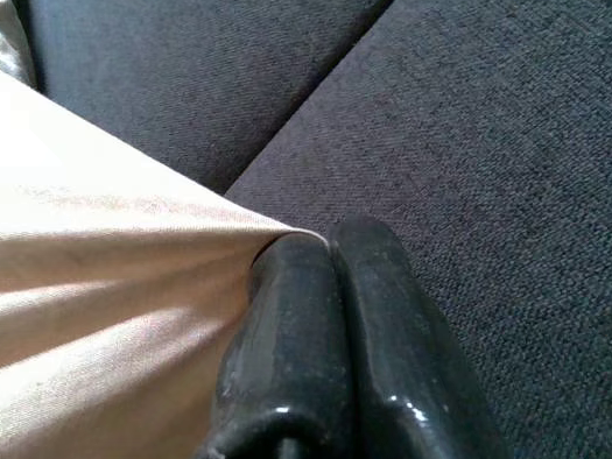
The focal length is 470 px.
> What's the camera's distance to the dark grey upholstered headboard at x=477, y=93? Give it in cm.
13.3
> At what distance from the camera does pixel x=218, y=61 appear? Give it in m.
0.214
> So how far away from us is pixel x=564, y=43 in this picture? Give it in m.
0.123
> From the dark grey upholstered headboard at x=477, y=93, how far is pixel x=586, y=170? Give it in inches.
1.5
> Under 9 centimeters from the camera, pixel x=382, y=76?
No.
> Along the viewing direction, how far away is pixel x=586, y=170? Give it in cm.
11.2
